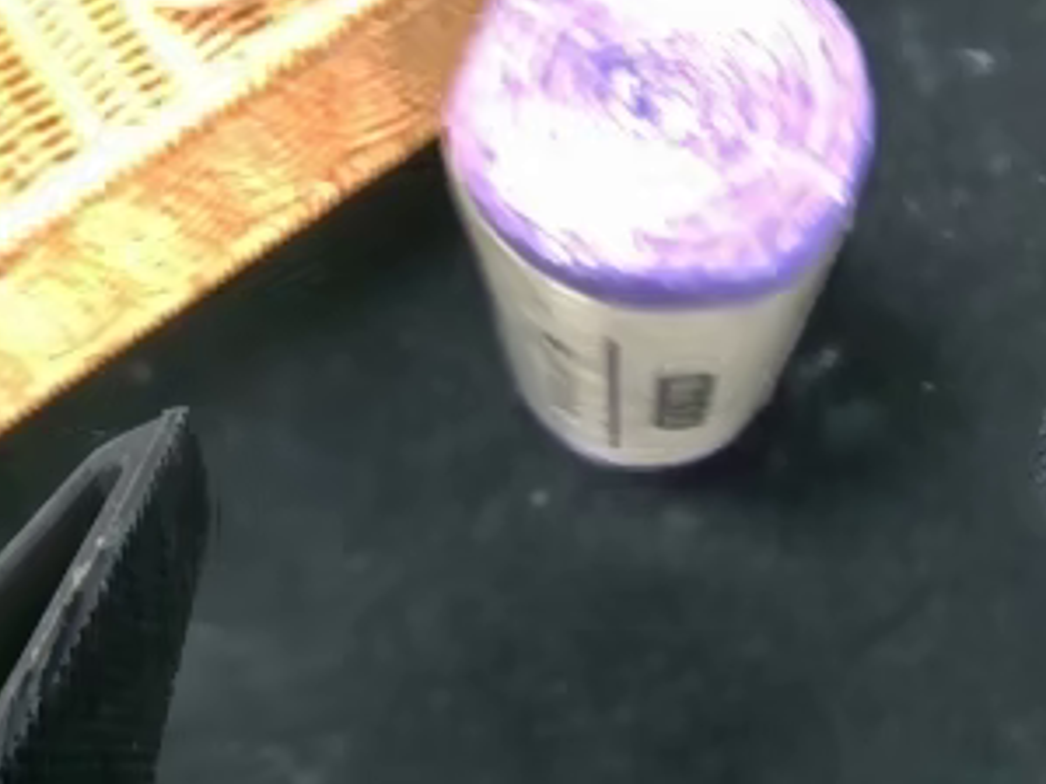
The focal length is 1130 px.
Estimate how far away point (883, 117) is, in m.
0.289
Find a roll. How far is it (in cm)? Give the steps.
Location: (659, 190)
Edge pixels: (453, 90), (828, 270)
Span in pixels = √((828 − 453)² + (270 − 90)²) = 416 px
Real span ≈ 6.3 cm
Distance = focal length × real span ÷ span in pixels = 1130 × 6.3 ÷ 416 = 17.1 cm
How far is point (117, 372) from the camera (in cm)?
28.2
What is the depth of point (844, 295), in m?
0.279
